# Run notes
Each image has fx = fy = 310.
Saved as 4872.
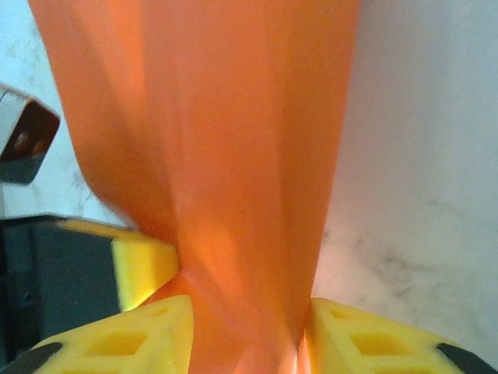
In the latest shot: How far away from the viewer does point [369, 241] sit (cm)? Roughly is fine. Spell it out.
ten centimetres
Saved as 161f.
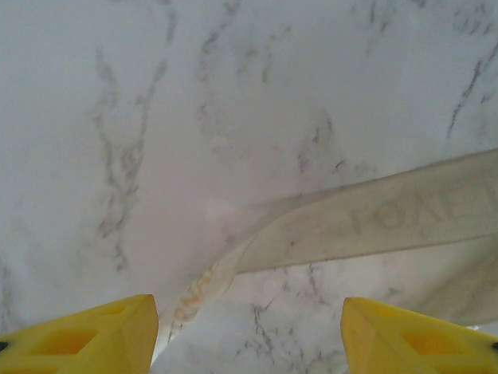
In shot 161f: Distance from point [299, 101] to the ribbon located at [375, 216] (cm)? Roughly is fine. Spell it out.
five centimetres
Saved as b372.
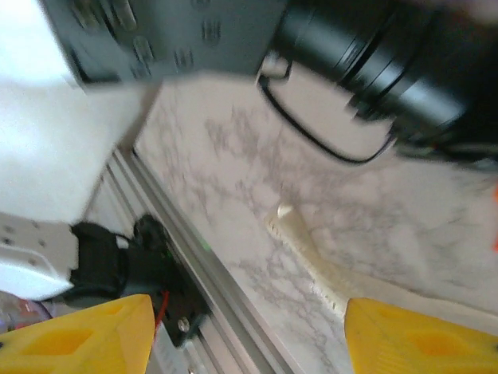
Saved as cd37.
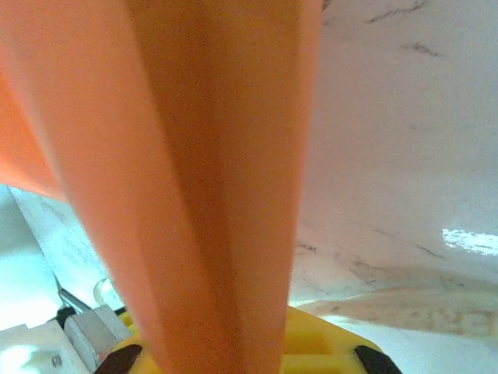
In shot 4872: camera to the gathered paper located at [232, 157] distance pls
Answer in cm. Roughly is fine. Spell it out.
thirteen centimetres
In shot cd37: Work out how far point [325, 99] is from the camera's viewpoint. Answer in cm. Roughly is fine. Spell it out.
twelve centimetres
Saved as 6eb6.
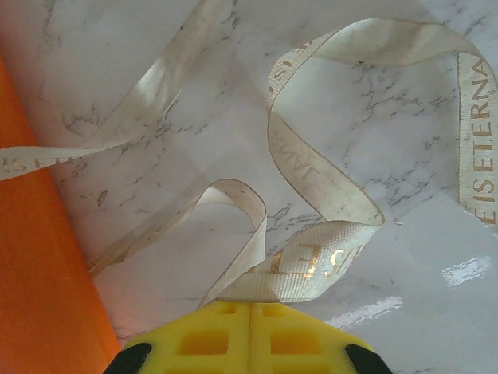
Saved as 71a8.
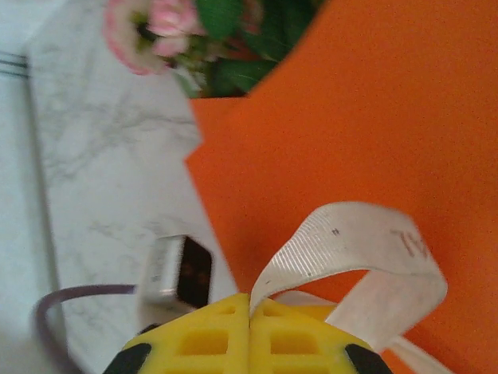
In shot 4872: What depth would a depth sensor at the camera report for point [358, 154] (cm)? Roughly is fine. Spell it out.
ten centimetres
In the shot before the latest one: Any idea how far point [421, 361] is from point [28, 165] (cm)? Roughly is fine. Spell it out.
twenty-seven centimetres
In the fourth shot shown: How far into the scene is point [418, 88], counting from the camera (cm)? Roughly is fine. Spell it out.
ten centimetres
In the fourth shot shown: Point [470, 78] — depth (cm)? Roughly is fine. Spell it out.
nine centimetres
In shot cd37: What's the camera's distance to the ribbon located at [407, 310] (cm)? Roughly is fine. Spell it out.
thirteen centimetres
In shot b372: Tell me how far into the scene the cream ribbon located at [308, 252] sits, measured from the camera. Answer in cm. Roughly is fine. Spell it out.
twenty-nine centimetres
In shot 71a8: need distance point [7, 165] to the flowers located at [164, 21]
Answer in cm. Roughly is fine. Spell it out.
fifty-two centimetres
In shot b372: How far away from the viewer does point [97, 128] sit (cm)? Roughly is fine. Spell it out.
fifty-nine centimetres
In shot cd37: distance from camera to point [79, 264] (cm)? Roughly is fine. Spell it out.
forty-seven centimetres
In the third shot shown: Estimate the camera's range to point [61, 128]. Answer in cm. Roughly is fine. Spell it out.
fifty-six centimetres
